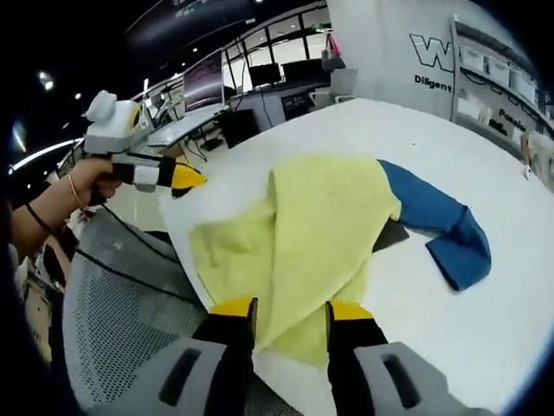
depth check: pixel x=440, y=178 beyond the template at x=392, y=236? yep
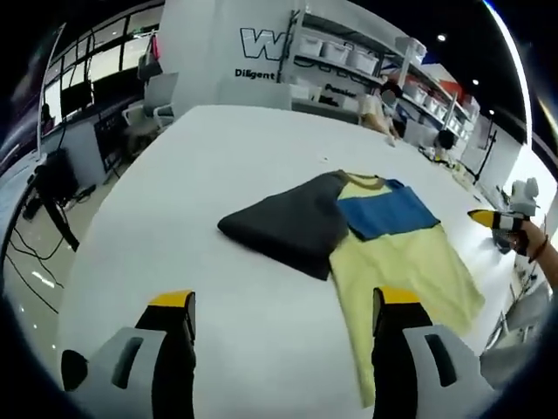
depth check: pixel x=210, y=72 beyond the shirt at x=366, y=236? yep
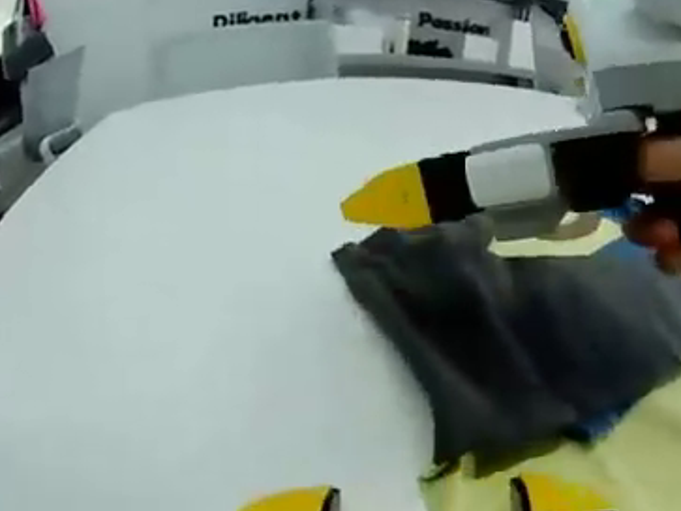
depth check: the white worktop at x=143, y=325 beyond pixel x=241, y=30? nope
